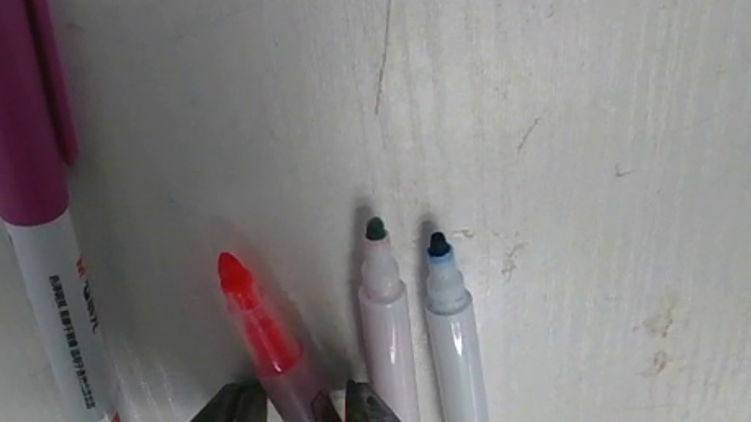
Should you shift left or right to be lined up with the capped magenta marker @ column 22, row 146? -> left
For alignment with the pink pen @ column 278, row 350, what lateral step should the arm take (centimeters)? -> 0.4 to the left
